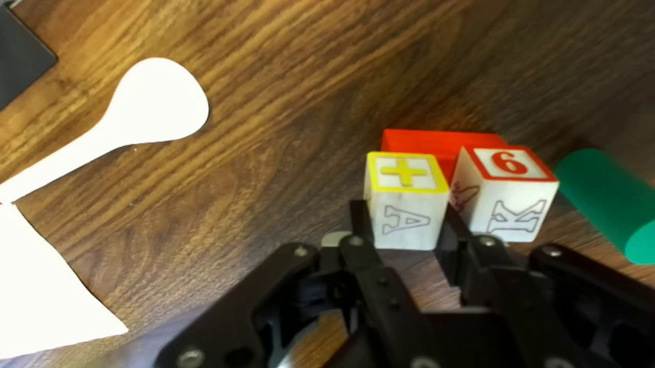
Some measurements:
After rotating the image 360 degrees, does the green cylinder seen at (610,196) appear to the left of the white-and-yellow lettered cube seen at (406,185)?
no
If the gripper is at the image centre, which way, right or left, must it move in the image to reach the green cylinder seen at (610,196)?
right
